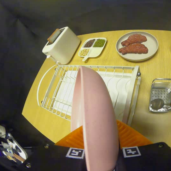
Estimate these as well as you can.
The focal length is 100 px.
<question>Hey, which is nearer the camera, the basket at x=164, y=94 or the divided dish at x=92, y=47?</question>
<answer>The basket is nearer.</answer>
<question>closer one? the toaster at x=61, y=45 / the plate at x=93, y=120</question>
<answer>Should be the plate.</answer>
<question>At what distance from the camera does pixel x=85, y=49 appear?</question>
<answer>It's 58.9 cm away.</answer>
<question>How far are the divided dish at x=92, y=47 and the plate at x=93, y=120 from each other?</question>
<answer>It's about 56.8 cm.</answer>
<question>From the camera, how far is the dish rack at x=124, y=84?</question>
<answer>37.1 cm.</answer>
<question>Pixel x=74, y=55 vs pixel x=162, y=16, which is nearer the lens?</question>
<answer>Pixel x=162, y=16, I think.</answer>
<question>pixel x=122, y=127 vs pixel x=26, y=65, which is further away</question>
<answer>Farther: pixel x=26, y=65</answer>
